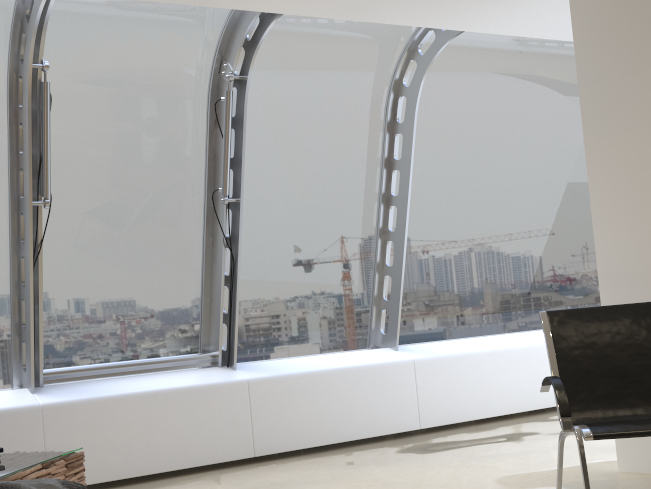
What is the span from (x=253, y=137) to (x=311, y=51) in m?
0.77

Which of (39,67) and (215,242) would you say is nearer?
(39,67)

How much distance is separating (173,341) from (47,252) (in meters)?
1.22

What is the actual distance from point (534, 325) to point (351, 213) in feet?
8.21

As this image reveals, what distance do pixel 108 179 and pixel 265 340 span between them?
1872 mm

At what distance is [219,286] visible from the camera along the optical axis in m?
6.63

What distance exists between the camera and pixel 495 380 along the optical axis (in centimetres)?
776

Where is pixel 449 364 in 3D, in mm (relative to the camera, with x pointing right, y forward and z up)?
(1038, 7518, -1011)

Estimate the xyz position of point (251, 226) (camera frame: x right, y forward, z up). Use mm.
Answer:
(-578, 6915, 140)

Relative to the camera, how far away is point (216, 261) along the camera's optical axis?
6.66 metres

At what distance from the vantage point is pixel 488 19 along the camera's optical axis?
6094 millimetres

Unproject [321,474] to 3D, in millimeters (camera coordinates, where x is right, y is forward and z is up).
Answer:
(-25, 5800, -1519)

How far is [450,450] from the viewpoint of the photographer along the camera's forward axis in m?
6.39

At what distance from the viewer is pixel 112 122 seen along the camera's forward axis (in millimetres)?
6186

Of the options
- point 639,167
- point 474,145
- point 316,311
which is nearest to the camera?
point 639,167

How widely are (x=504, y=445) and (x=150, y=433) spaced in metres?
2.53

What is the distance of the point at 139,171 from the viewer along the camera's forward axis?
20.8ft

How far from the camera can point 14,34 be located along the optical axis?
5586 millimetres

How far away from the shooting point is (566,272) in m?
8.89

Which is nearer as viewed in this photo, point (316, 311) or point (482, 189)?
point (316, 311)

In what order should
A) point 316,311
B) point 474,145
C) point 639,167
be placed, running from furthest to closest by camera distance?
1. point 474,145
2. point 316,311
3. point 639,167

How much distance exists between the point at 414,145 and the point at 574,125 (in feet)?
6.97
